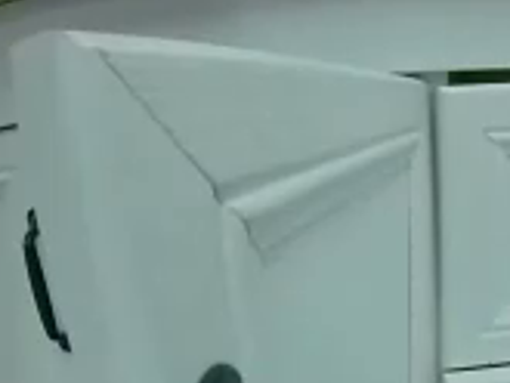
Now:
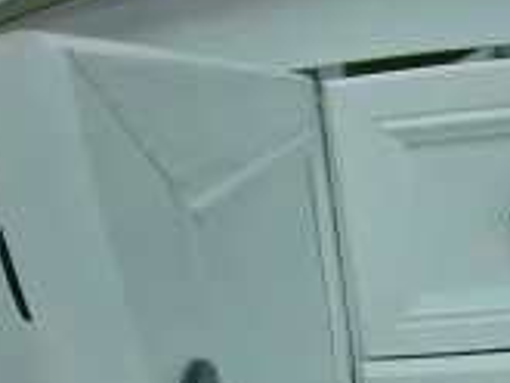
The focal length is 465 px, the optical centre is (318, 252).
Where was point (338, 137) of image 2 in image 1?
[446, 144]
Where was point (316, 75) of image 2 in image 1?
[426, 80]
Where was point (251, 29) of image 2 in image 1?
[365, 23]
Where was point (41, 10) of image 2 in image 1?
out of view
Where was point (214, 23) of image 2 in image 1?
[325, 12]
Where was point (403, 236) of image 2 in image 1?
[497, 244]
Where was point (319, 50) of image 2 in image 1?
[434, 54]
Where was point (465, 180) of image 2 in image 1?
out of view
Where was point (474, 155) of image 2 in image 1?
out of view
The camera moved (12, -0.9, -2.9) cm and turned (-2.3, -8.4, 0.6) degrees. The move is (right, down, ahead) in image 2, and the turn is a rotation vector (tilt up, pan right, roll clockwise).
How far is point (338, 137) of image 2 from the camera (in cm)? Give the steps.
Same point in image 1: (446, 144)
Lens distortion: small
Without the rotation = (446, 144) rotated by (2.3, 8.4, -0.6) degrees = (524, 116)
Parallax in x = 524 - 338 = 186 px
Pixels from centre = 524 - 318 = 206 px
Depth = (focal length * move right - pixels from centre * move ahead) / parallax = (465 * 12 - 206 * (-2.9)) / 186 = (5580 - (-597.4)) / 186 = 6177.4 / 186 = 33.2 cm
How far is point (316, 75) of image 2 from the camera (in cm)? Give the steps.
Same point in image 1: (426, 80)
Lens distortion: too large to triangulate
Depth by eye: about 31.9 cm
